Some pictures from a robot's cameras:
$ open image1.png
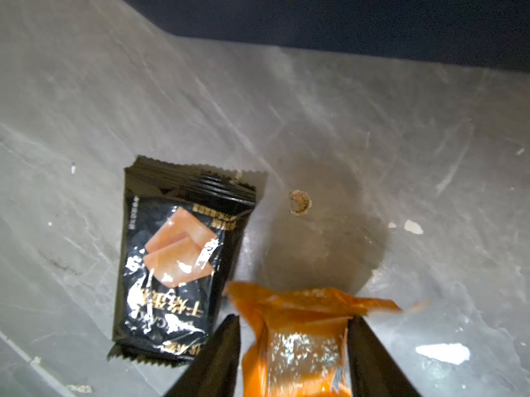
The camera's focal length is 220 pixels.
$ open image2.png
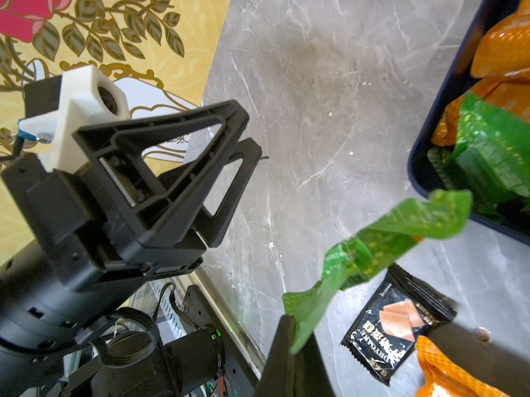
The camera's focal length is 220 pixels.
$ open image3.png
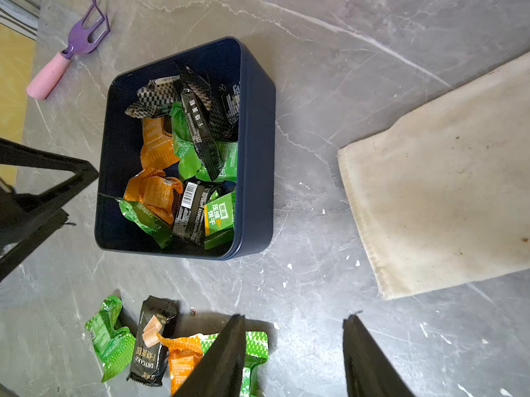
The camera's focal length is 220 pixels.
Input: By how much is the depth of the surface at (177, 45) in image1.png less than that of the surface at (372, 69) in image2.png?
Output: 11.7 centimetres.
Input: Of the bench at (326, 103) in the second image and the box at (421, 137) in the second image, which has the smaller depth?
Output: The box.
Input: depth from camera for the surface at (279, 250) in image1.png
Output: 10.4 centimetres.
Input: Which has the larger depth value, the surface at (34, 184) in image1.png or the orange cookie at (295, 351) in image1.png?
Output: The surface at (34, 184) in image1.png.
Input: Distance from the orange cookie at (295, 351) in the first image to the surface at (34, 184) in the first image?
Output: 13.3 centimetres.
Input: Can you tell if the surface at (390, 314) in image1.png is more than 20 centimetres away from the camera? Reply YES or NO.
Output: NO.
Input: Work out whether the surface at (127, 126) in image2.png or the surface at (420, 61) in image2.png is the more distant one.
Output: The surface at (420, 61) in image2.png.
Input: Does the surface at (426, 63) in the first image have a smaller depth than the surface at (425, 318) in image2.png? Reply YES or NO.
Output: YES.
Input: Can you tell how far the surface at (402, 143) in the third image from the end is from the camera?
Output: 8.5 centimetres.
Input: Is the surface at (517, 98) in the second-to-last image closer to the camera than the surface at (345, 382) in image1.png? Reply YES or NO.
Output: NO.
